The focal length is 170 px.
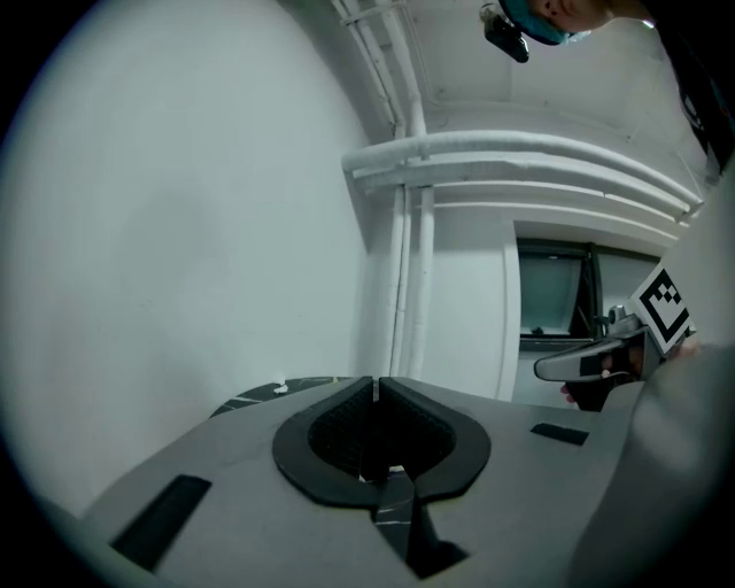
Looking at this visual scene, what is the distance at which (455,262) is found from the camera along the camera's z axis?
1.136 meters

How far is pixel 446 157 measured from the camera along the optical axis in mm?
900

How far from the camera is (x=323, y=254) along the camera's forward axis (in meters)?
0.909

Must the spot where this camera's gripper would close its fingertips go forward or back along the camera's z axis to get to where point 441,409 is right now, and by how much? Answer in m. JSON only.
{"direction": "back", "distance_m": 0.045}

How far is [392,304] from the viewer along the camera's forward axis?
1047mm

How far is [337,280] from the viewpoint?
1.037 meters

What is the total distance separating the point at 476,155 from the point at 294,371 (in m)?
1.588

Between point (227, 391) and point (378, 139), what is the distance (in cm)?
225.6

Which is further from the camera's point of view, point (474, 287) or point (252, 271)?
point (474, 287)

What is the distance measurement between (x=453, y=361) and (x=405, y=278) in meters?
0.623

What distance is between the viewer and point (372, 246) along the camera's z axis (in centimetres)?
139.0

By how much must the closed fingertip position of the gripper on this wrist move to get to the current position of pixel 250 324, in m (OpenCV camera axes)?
(-0.438, 0.056, 0.434)

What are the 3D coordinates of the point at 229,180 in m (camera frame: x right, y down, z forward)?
(-0.463, -0.369, 0.411)

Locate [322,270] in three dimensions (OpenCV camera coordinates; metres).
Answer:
(-0.265, -0.127, 0.908)

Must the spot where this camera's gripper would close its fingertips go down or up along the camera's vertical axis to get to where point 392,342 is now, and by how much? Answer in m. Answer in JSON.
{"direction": "down", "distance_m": 0.241}

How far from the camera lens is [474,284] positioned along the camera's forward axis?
1.072 meters

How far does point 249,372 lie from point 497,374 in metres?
1.350

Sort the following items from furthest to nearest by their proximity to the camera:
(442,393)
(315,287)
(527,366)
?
(527,366)
(315,287)
(442,393)

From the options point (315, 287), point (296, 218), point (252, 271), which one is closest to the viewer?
point (252, 271)

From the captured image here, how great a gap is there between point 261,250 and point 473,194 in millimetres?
1461

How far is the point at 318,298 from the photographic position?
890 millimetres

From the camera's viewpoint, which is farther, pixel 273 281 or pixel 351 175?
pixel 351 175

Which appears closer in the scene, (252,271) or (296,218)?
(252,271)

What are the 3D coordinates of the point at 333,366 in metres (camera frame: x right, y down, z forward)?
(-0.235, 0.452, 1.015)

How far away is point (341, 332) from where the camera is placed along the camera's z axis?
3.602 feet

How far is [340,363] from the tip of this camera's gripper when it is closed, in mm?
1075

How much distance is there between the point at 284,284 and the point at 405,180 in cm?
101.5
